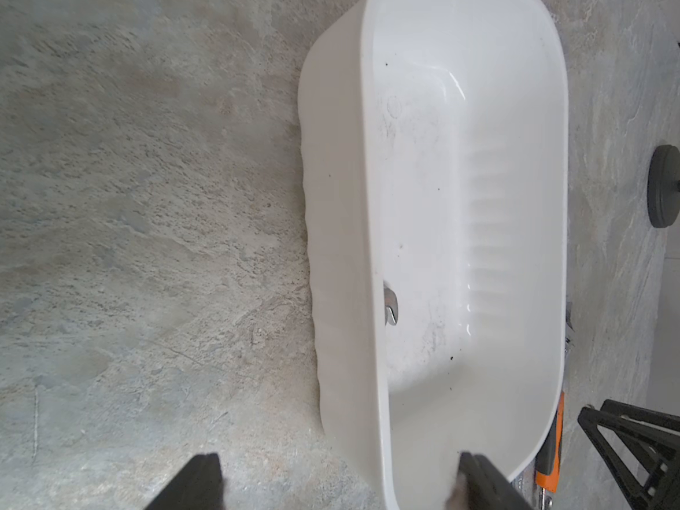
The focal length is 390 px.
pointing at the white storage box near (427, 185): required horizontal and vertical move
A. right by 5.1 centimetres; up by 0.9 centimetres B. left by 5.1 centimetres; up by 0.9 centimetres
A.

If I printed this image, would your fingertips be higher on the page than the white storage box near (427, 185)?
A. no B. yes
A.

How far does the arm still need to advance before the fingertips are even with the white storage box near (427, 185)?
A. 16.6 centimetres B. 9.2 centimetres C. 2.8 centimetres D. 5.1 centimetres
A.

